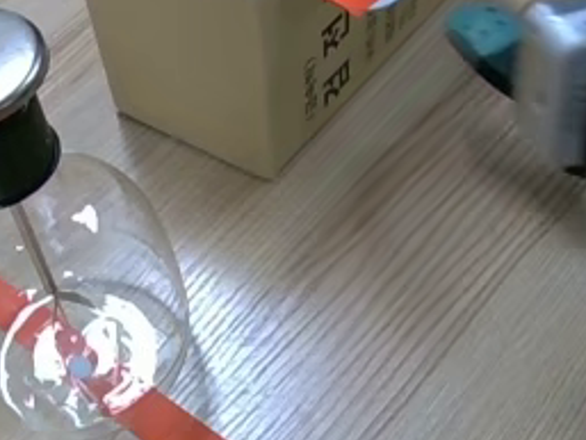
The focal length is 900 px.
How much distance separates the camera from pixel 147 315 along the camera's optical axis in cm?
31.4

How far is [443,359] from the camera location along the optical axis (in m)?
0.348

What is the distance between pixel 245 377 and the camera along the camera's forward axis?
1.137 ft

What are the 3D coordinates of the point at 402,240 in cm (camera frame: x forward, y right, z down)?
(38.4, 4.5, 0.9)

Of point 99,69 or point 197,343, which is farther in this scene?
point 99,69

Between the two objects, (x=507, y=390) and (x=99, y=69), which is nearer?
(x=507, y=390)

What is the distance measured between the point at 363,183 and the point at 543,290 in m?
0.090

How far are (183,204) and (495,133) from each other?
141 mm

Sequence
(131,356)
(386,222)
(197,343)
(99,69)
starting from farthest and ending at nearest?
(99,69) → (386,222) → (197,343) → (131,356)

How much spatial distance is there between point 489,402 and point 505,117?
145 millimetres

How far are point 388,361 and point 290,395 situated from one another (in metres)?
0.040

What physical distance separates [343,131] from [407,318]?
0.105 meters

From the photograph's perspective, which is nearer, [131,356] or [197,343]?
[131,356]

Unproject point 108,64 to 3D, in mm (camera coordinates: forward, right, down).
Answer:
(420, -86, -71)

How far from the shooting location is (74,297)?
28.8 cm

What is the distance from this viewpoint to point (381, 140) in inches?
16.54

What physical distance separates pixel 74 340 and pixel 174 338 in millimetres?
52

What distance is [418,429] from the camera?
32.9cm

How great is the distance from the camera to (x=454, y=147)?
1.361 ft

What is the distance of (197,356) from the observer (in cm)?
35.3

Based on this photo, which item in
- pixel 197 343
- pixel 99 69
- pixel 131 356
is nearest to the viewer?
pixel 131 356

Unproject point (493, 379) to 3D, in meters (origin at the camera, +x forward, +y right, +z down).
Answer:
(0.341, 0.074, 0.060)

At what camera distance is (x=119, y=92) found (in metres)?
0.431
